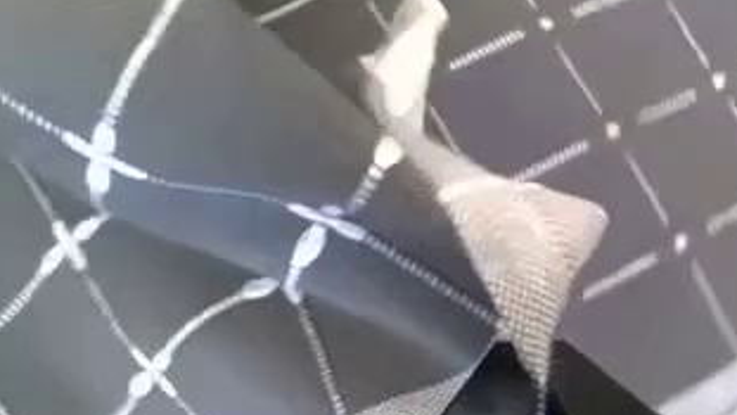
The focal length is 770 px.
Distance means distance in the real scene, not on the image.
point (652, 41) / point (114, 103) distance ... 13 centimeters
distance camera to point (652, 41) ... 19 centimeters
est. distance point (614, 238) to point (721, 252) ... 3 centimeters
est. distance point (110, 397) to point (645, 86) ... 14 centimeters
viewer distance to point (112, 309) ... 16 centimeters
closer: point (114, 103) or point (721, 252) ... point (114, 103)
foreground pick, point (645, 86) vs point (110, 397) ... point (110, 397)
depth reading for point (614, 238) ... 17 centimeters
